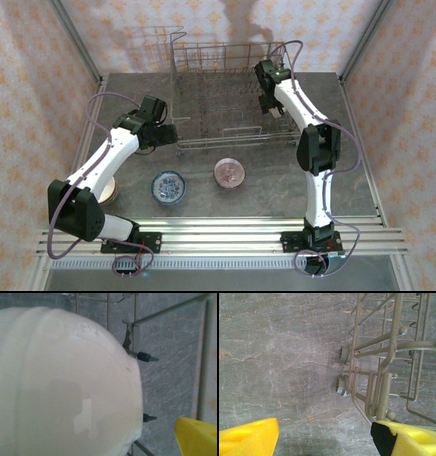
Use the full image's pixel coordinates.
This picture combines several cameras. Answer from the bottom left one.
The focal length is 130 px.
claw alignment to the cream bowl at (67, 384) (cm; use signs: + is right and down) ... (-2.3, -3.6)
